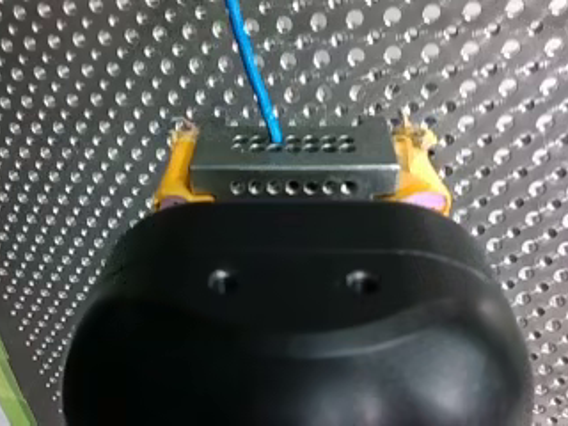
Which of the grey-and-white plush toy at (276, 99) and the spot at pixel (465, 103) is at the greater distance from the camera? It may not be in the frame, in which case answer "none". none
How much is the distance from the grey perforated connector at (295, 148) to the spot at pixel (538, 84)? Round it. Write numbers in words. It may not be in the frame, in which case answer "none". Twenty-one centimetres.
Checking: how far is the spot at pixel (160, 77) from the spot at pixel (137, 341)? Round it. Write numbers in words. Thirty centimetres.
